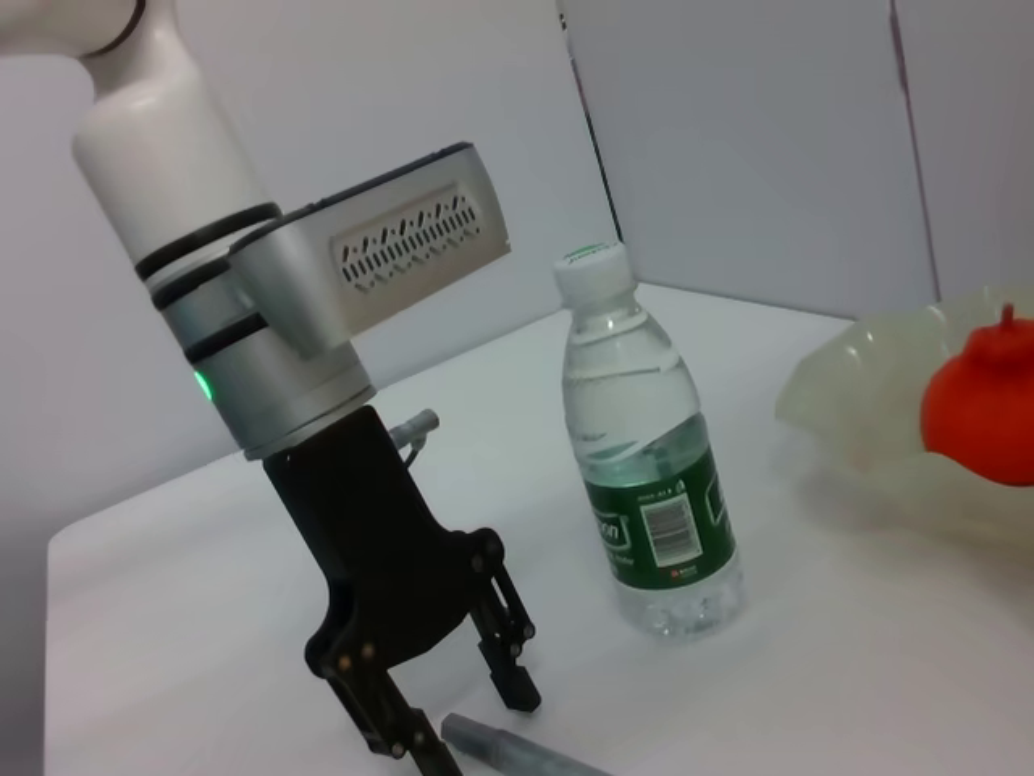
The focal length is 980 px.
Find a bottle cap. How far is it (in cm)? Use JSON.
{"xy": [593, 274], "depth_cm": 40.0}
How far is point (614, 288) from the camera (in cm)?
40.5
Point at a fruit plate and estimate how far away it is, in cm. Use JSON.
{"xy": [852, 395], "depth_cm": 54.3}
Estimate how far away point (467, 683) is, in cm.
46.4
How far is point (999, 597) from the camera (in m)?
0.411
